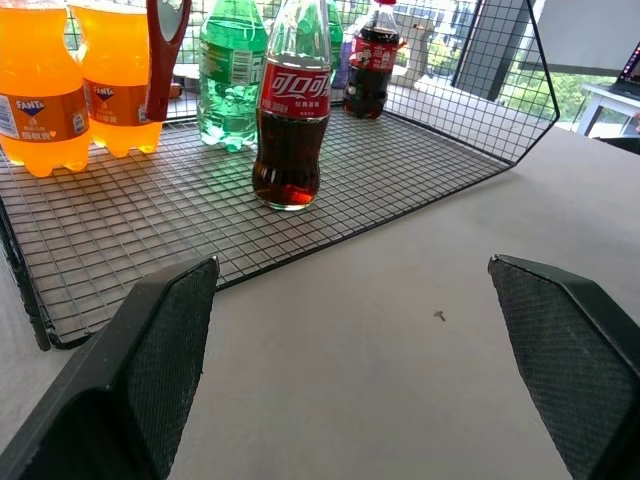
How far is it from the surface at (527, 303) over to the surface at (233, 233)?
A) 5.7 inches B) 3.9 inches C) 8.5 inches
C
The surface at (527, 303): more than 6 inches from the lens or not?
A) No B) Yes
A
What distance separates the surface at (324, 28) from the camera?
A) 2.6 inches B) 1.3 inches C) 5.2 inches D) 10.4 inches
D
Depth to the surface at (158, 255), please.
A) 9.6 inches B) 4.5 inches C) 2.1 inches
A
